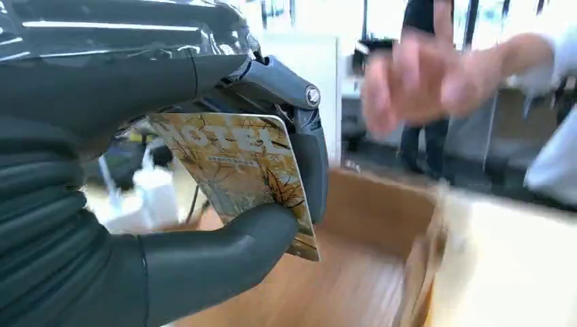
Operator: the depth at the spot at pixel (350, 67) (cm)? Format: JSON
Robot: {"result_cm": 291.4}
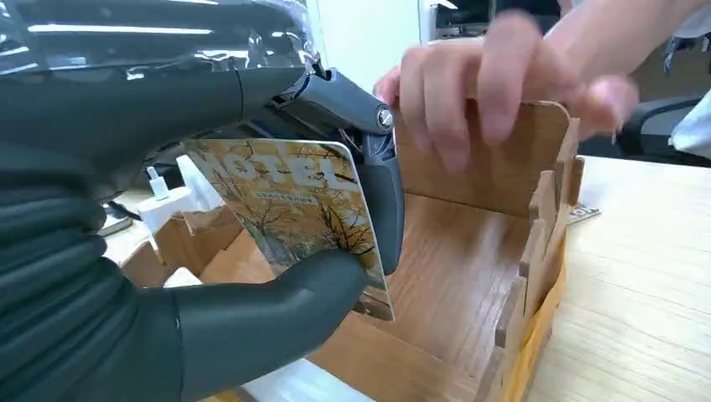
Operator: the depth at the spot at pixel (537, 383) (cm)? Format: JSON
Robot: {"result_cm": 19.6}
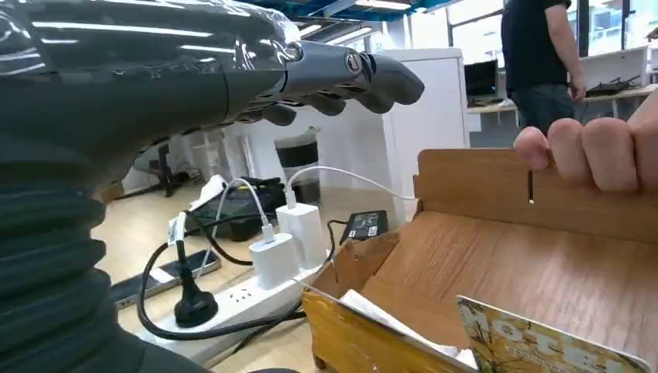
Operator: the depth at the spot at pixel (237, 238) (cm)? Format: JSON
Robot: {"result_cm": 56.9}
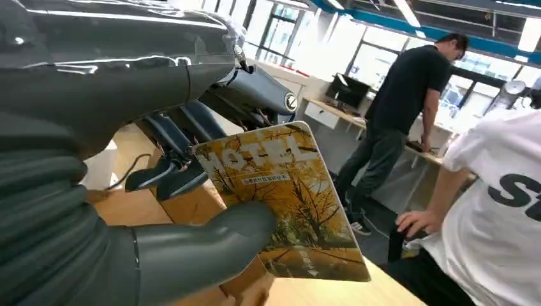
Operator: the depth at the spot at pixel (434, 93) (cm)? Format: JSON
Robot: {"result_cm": 178.2}
